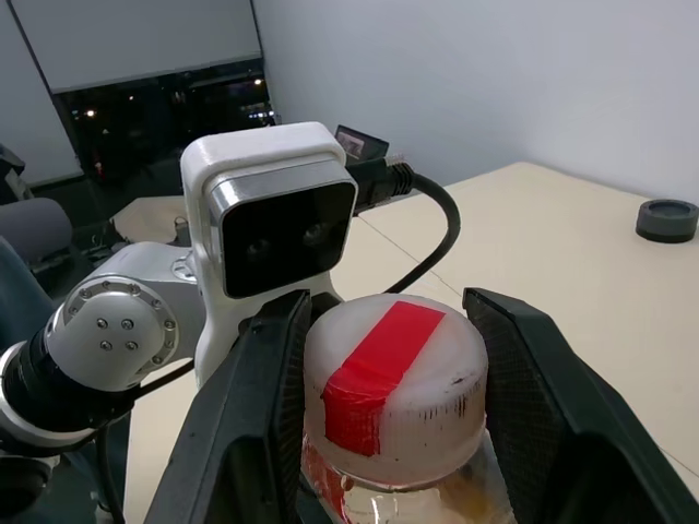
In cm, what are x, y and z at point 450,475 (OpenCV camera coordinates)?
(2.1, 4.3, 8.6)

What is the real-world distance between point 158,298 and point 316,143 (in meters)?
0.12

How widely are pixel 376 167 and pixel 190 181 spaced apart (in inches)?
2.35

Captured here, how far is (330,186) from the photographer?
0.394 feet

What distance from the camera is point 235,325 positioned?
0.15 m

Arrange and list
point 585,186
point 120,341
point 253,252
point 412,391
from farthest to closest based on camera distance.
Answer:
point 585,186
point 120,341
point 253,252
point 412,391

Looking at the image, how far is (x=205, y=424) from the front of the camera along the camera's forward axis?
6.2 centimetres

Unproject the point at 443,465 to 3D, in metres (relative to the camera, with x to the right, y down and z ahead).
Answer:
(0.018, 0.037, 0.078)

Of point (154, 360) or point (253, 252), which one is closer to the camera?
point (253, 252)

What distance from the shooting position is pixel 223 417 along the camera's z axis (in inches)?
2.42

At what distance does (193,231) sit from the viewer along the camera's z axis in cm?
13.1

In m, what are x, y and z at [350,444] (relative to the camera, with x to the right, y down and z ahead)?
(0.001, 0.033, 0.078)

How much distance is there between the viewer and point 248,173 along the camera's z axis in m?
0.12

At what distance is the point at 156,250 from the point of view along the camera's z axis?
0.22 meters

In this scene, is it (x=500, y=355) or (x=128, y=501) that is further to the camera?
(x=128, y=501)

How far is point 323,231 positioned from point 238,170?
31mm

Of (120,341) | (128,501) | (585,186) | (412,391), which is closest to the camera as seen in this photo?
(412,391)

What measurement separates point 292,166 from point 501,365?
76 millimetres

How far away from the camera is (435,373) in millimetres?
78

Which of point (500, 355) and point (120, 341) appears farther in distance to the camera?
point (120, 341)

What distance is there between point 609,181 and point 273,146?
0.74 m

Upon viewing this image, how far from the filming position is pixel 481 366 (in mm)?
81

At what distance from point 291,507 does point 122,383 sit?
0.19 metres
